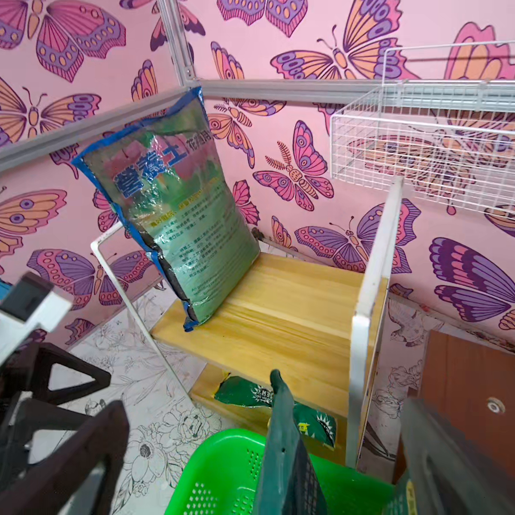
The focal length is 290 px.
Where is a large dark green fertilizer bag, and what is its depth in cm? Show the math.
Position in the image: (154, 167)
Opposite edges: (135, 124), (240, 279)
Span in pixels = sqrt((240 - 135)**2 + (279 - 124)**2) = 187 px
True span ~ 22.2 cm
Distance from the camera = focal length * true span / span in pixels = 290 * 22.2 / 187 = 34.4 cm
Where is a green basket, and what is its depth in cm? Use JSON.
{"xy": [219, 476], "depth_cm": 40.2}
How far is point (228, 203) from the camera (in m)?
0.398
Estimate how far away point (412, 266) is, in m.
0.620
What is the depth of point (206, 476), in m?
0.385
